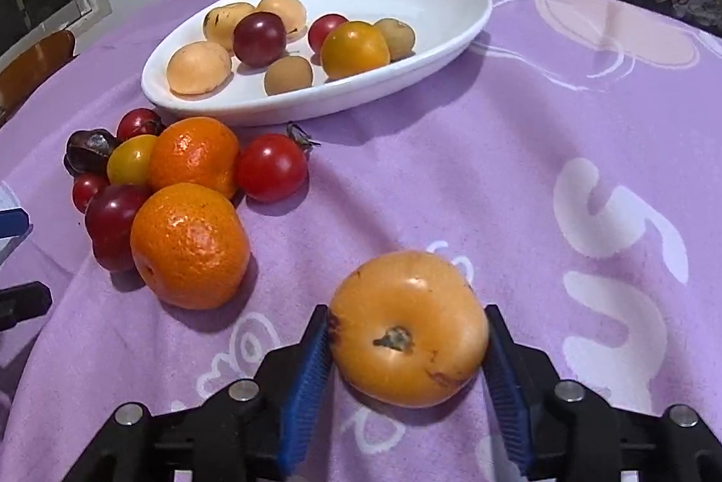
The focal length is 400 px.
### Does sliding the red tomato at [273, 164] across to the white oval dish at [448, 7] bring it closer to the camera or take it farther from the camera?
Farther.

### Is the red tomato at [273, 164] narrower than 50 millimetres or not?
Yep.

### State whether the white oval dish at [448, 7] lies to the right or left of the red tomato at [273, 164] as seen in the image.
Right.

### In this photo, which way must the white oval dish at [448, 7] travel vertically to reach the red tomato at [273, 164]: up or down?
Down.

